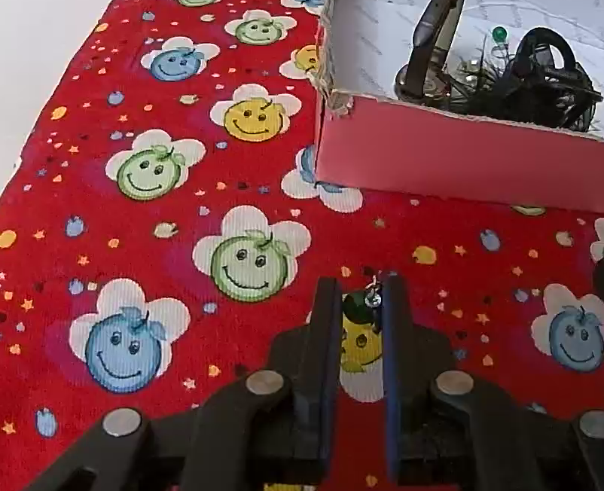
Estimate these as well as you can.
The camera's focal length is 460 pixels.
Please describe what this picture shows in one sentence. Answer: The picture shows the two dark jaws of a gripper around a small, dark green, shiny object above a red fabric printed with smiling flowers, with an open pink box containing various dark items nearby.
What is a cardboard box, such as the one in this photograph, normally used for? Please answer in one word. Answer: Storage
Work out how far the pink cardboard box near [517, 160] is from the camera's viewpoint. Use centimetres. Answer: 15.5
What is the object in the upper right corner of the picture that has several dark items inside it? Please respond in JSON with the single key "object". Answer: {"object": "open box"}
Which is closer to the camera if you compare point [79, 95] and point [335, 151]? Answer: point [335, 151]
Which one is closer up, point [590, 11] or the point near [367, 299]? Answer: point near [367, 299]
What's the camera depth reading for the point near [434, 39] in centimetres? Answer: 16.3
